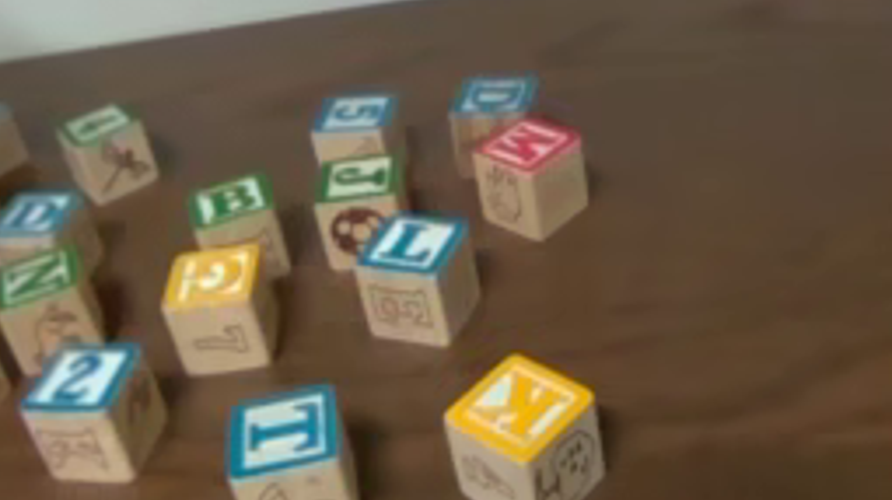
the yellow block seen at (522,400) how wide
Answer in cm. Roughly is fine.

roughly 3 cm

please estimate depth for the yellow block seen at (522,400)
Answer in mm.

The camera is 301 mm from the yellow block seen at (522,400).

